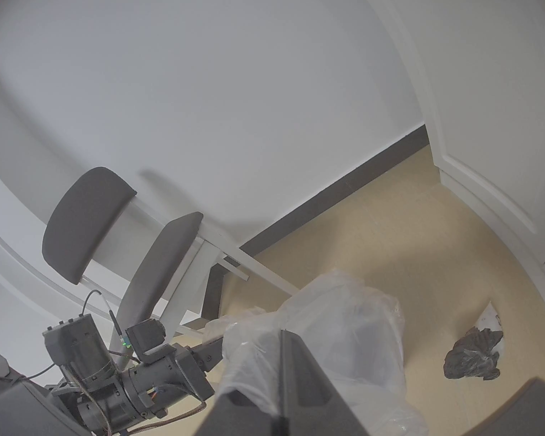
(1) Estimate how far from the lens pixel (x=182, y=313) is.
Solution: 31.7 cm
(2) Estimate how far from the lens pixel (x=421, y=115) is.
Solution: 52.5 cm
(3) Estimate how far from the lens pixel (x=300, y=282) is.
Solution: 62.8 cm
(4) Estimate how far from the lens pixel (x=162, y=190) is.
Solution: 68.3 cm
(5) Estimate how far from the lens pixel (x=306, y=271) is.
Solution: 64.1 cm
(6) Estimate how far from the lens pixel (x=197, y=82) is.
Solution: 47.6 cm
